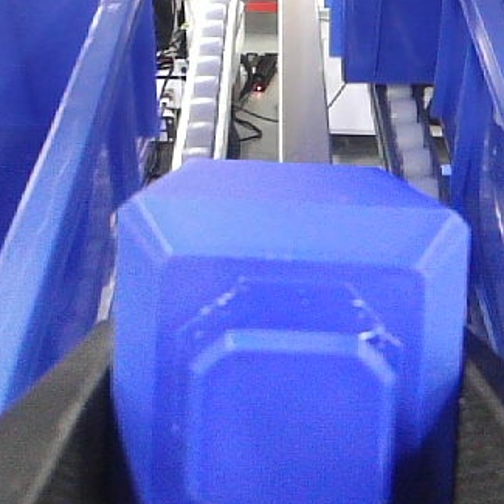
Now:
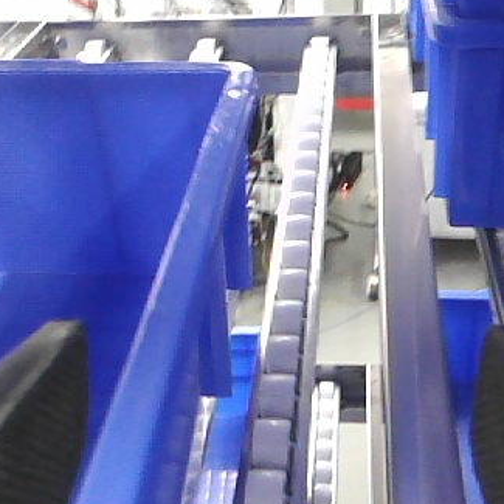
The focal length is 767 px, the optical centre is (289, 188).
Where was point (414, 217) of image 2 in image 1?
[312, 74]
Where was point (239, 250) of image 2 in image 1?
[148, 98]
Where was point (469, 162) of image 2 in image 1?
[360, 19]
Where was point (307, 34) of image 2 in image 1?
out of view
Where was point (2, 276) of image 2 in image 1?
out of view
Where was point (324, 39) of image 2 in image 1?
out of view
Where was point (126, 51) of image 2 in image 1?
out of view
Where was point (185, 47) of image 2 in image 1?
out of view
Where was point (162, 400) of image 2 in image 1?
[77, 166]
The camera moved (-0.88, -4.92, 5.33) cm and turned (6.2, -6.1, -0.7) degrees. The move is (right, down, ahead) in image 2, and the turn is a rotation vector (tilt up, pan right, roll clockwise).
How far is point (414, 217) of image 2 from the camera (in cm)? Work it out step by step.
Same point in image 1: (312, 74)
Lens distortion: small
With the camera's turn undone = (312, 74) rotated by (-6.2, 6.1, 0.7) degrees = (395, 158)
Shift in y = 158 - 217 = -59 px
Pixels from centre = 158 - 188 = -30 px
Depth = (focal length × move down - pixels from centre × move ahead) / shift = (767 × (-4.92) - (-30) × 5.33) / (-59) = (-3773.64 - (-159.9)) / (-59) = -3613.74 / (-59) = 61.2 cm
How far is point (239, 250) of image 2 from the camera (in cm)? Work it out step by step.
Same point in image 1: (148, 98)
Lens distortion: small
With the camera's turn undone = (148, 98) rotated by (-6.2, 6.1, 0.7) degrees = (232, 181)
Shift in y = 181 - 250 = -69 px
Pixels from centre = 181 - 188 = -7 px
Depth = (focal length × move down - pixels from centre × move ahead) / shift = (767 × (-4.92) - (-7) × 5.33) / (-69) = (-3773.64 - (-37.31)) / (-69) = -3736.33 / (-69) = 54.1 cm
